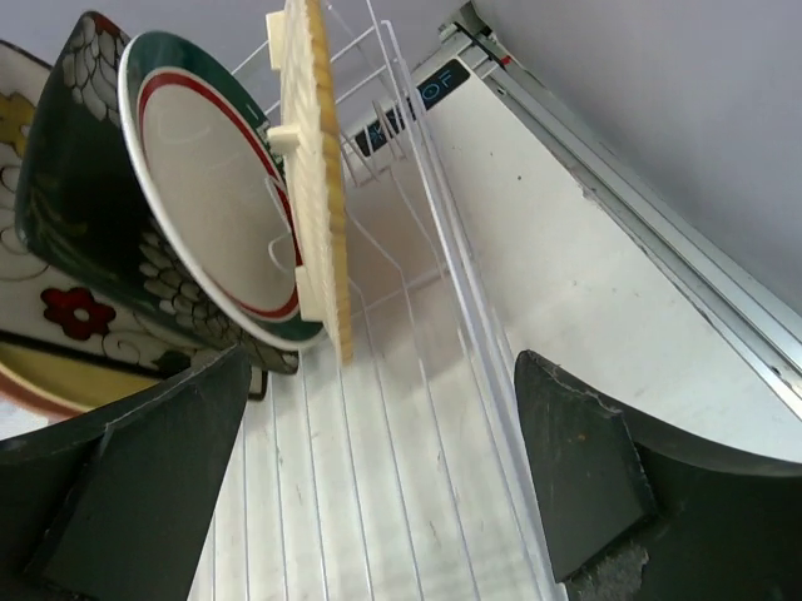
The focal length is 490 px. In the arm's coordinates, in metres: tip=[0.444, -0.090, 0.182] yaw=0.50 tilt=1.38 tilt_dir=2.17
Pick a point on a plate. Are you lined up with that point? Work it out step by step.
Plate: pixel (207, 172)
Where the gripper would land, going straight down: (527, 451)
Offset right in the image: about -0.133 m
Offset up in the image: about 0.147 m
Image right, in the arm's axes = (cos(yaw), sin(yaw)) = (cos(0.50), sin(0.50)) = (0.878, 0.479)
Image up, in the arm's axes = (-sin(yaw), cos(yaw)) = (-0.479, 0.878)
Move = offset right * image right + offset up * image up = -0.133 * (0.878, 0.479) + 0.147 * (-0.479, 0.878) = (-0.187, 0.065) m
Target = tip + move = (0.444, -0.090) + (-0.187, 0.065) = (0.257, -0.025) m
Distance to move = sqrt((-0.187)^2 + 0.065^2) = 0.198 m
Lined up (within 0.02 m)? 0.198 >= 0.02, so no
